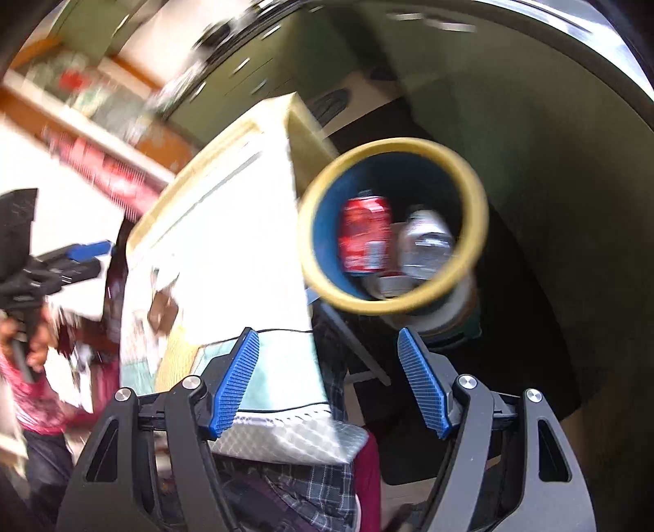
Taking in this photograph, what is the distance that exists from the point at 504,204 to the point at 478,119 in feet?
0.918

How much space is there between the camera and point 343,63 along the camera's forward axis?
4.543 ft

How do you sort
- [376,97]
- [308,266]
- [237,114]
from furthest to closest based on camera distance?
[237,114] → [376,97] → [308,266]

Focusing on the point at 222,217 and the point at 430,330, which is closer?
the point at 222,217

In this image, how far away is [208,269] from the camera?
0.348m

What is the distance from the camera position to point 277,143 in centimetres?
38.4

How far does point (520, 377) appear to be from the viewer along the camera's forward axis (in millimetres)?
565

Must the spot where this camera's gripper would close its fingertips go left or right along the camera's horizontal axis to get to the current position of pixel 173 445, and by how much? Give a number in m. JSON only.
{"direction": "left", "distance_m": 0.040}

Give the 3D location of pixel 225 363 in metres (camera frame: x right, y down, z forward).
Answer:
(-0.037, 0.035, 0.084)

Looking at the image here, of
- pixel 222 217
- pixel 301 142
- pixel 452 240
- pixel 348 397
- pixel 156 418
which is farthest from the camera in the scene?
pixel 348 397

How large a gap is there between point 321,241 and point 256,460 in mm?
302

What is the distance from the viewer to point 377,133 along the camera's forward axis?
1195 mm

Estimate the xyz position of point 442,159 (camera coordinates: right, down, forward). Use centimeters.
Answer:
(14.4, -13.5, 26.3)

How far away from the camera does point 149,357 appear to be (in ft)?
1.278

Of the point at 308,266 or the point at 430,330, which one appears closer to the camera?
the point at 308,266

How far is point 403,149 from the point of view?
11.90 inches

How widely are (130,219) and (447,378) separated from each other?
5.889 feet

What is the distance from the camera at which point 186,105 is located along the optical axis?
1344 millimetres

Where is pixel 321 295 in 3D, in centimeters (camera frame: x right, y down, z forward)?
(-0.4, 3.0, 29.1)

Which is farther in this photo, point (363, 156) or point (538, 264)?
point (538, 264)

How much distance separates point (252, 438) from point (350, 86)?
6.711 feet

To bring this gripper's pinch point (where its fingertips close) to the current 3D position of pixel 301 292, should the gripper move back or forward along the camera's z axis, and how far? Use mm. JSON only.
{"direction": "forward", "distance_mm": 163}

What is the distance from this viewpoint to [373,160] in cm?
33.5

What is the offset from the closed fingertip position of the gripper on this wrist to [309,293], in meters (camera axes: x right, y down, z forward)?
(-0.021, -0.006, 0.194)

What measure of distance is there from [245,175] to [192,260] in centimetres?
16.7

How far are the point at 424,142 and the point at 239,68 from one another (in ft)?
5.579

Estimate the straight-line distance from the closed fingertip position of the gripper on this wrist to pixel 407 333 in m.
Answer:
0.044
